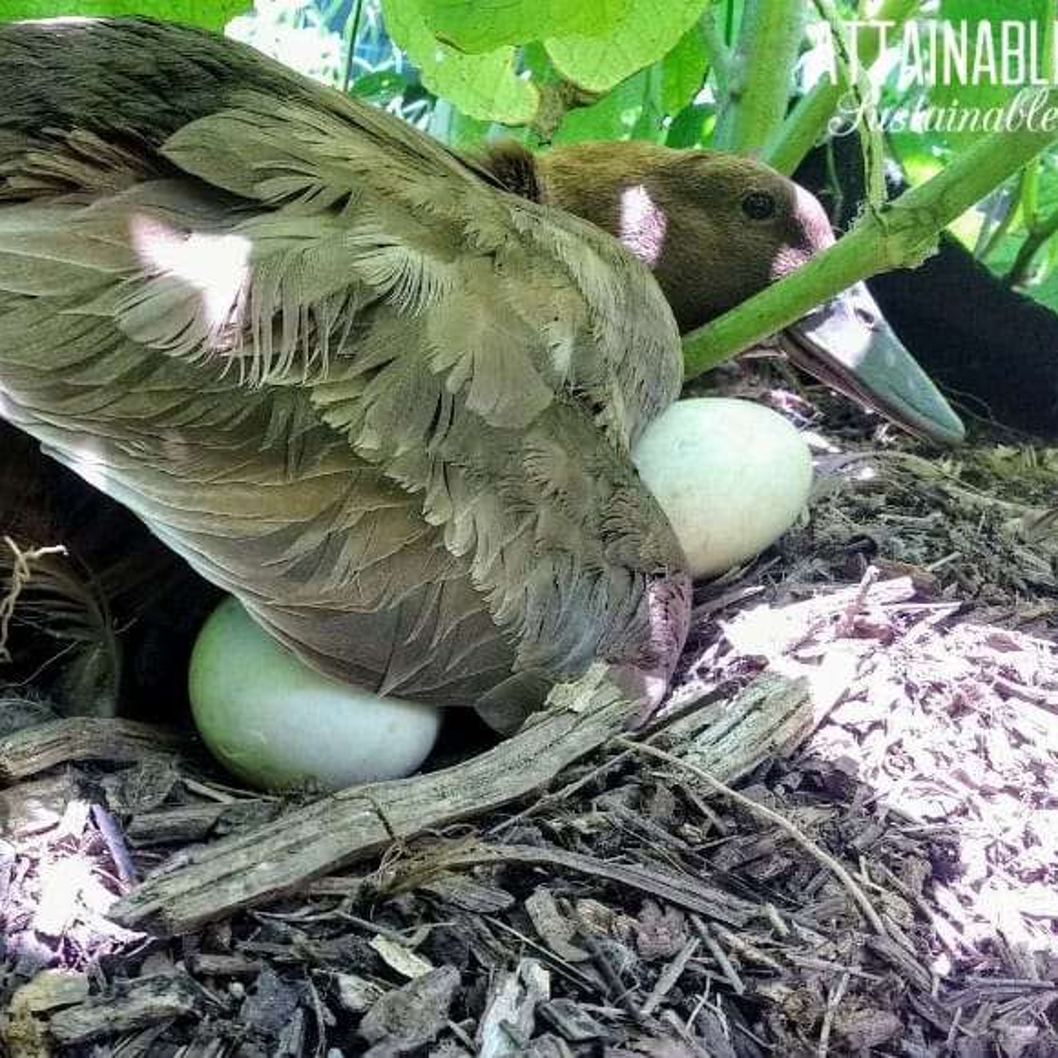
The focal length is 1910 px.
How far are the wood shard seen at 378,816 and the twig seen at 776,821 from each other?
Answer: 10.0 cm.
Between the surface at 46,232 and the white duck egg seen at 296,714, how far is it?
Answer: 12.8 cm.
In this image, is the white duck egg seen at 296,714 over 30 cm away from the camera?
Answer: Yes.
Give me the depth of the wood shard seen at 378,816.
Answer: 43.5 cm.
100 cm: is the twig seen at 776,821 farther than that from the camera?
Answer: No.
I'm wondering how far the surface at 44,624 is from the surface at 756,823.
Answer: 18.4 cm.
